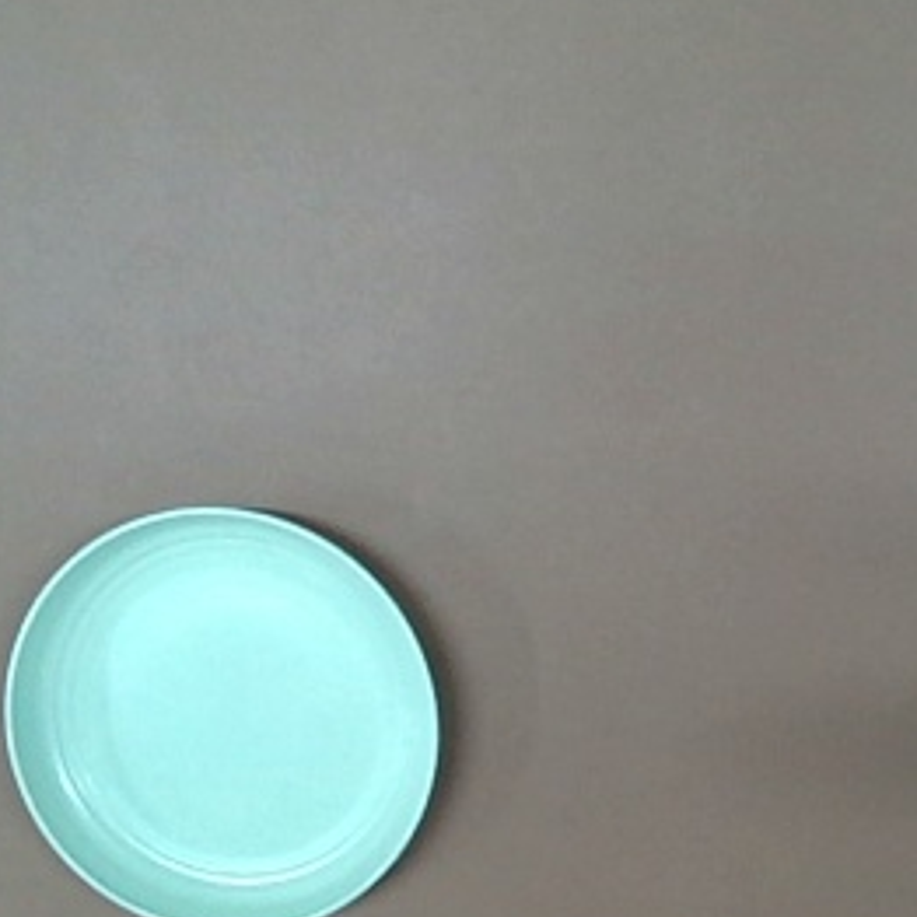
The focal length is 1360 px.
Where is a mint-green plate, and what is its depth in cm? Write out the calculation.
Position in the image: (222, 691)
Opposite edges: (8, 721), (439, 721)
Size in the image = 439 - 8 = 431 px
Actual size ≈ 19.8 cm
Distance = focal length · actual size / size in the image = 1360 · 19.8 / 431 = 62.5 cm
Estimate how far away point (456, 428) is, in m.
0.611
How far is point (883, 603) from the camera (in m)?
0.614
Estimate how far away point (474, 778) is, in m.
0.636
